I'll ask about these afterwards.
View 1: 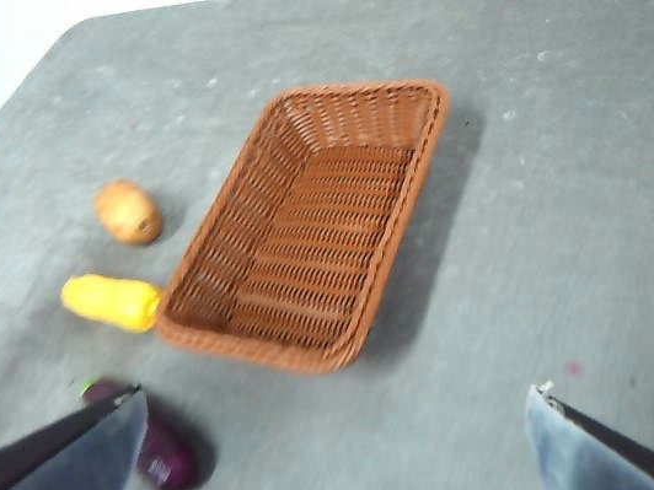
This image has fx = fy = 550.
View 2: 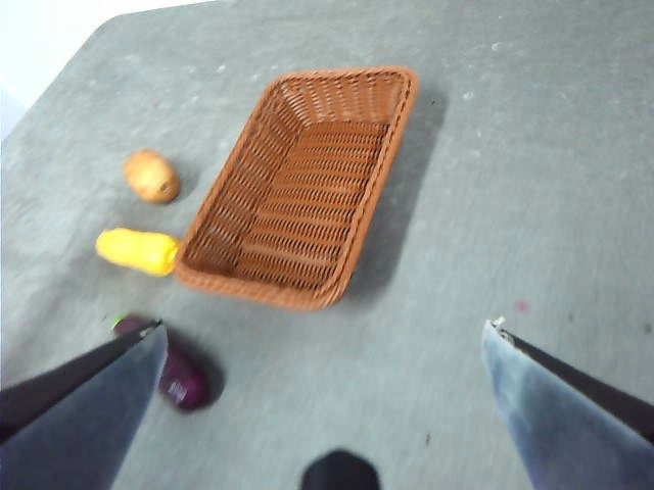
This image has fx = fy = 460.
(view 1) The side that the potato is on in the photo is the left.
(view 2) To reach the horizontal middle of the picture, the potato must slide right.
